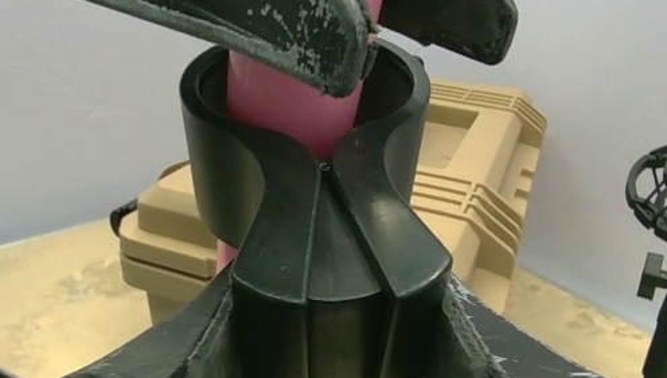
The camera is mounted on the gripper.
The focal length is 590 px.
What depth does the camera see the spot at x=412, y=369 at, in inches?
4.4in
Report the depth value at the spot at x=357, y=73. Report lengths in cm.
9.5cm
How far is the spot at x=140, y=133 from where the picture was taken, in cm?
83.6cm
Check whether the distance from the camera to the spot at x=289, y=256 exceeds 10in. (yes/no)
no
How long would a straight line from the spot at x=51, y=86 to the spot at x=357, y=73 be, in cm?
74.4cm
